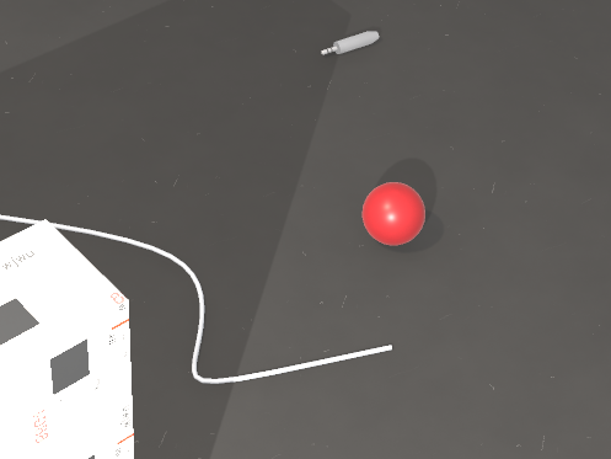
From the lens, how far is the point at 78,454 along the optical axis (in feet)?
1.889

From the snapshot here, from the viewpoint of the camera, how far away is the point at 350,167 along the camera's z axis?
1.021m

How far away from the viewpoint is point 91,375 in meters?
0.551

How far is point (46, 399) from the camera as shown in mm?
539

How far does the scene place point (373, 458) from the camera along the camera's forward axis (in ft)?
2.744

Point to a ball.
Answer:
(394,213)

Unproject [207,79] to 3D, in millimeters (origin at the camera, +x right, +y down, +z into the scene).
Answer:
(-76, -116, 1085)

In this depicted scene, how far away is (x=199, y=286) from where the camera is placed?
3.032 feet

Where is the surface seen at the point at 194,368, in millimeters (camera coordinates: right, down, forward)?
(-68, 86, 874)

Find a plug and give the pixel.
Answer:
(353, 42)

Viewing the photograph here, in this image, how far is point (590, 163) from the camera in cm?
104.0

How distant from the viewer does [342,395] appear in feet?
2.851
